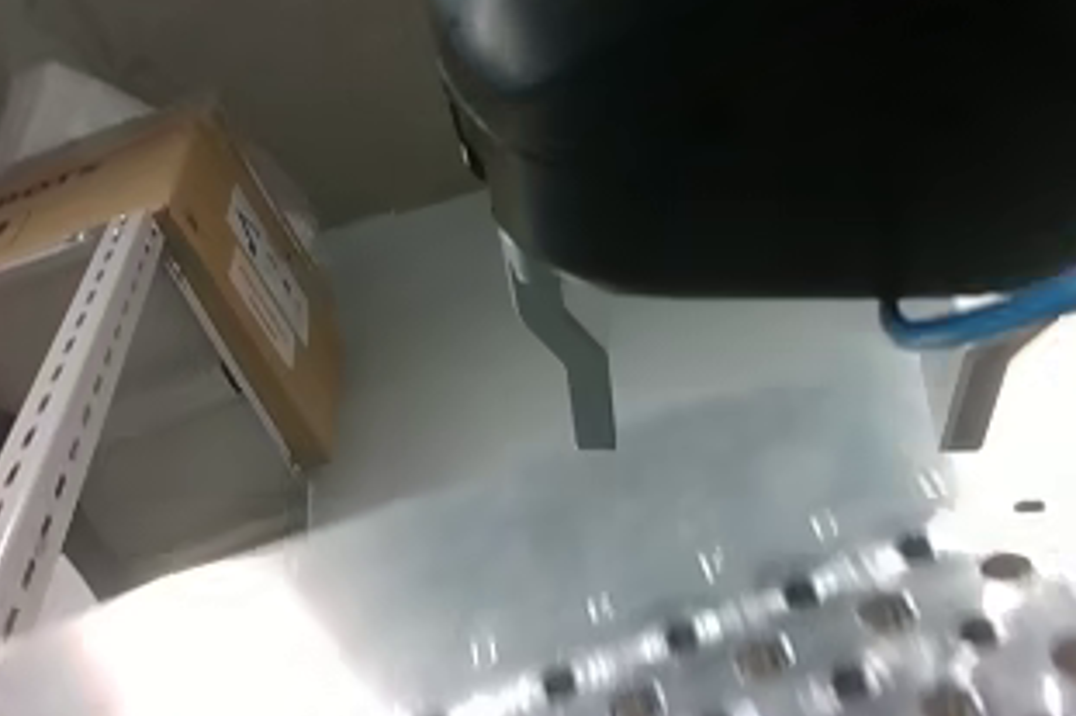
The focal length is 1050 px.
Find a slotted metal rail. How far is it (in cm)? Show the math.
Location: (46, 413)
Edges: (16, 423), (95, 449)
Apparent size = √((95 − 16)² + (449 − 423)²) = 83 px
Physical size ≈ 6.1 cm
Distance = focal length × physical size ÷ apparent size = 1050 × 6.1 ÷ 83 = 77.2 cm
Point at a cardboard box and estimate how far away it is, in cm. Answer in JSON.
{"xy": [195, 257], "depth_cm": 121.0}
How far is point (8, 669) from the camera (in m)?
0.194
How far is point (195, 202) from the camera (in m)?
1.285
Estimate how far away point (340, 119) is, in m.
2.015
